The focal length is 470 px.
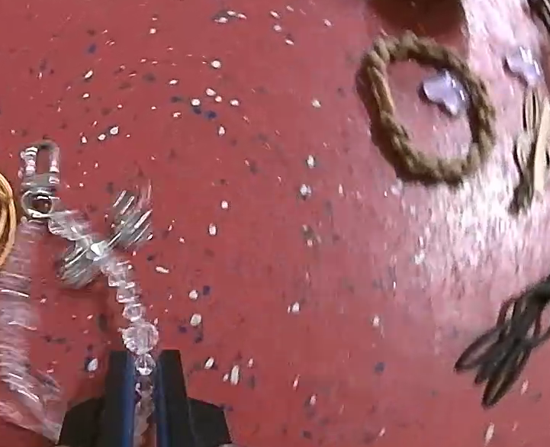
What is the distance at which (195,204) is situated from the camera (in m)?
0.150

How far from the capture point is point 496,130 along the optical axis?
0.166 metres

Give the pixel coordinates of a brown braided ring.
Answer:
(427, 117)

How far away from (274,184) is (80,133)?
0.235ft

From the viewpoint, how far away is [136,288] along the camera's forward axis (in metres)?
0.140

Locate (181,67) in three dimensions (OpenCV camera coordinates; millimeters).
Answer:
(-32, -59, 167)

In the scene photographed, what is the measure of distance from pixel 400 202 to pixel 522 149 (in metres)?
0.060

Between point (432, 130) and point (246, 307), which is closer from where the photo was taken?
point (246, 307)

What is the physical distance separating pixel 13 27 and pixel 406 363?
206 mm

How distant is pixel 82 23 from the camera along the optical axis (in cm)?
17.4

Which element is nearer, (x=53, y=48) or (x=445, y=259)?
(x=445, y=259)

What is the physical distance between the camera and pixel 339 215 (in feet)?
0.497

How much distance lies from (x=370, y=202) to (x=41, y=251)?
11.1 cm

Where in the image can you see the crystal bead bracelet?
(75, 253)

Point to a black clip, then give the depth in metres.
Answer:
(518, 338), 0.140 metres

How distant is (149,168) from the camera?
15.3cm

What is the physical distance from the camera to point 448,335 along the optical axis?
0.464 feet

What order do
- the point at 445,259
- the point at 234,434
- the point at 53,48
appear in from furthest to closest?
the point at 53,48, the point at 445,259, the point at 234,434

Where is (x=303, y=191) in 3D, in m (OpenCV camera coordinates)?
(0.010, -0.010, 0.153)

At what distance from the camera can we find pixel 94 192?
0.150 m
